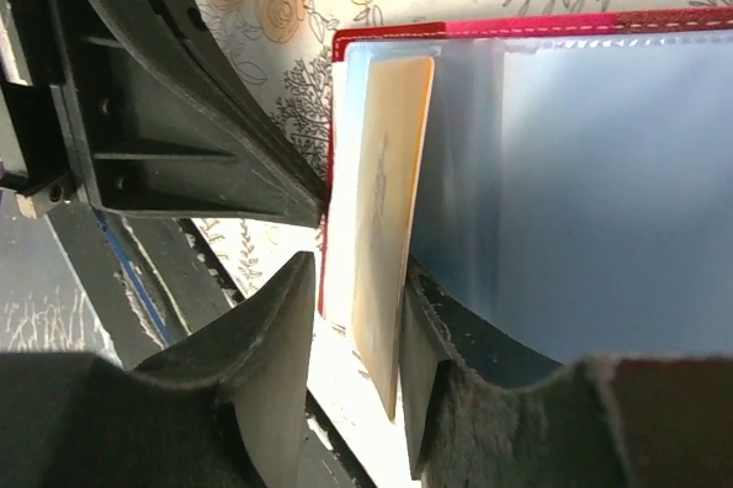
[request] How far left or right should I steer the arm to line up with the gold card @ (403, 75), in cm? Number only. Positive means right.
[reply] +1.4
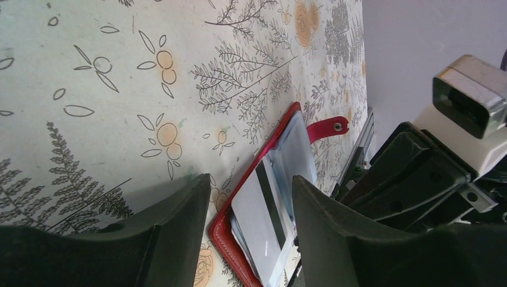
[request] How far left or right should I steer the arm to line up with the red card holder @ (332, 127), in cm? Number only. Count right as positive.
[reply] +8.5
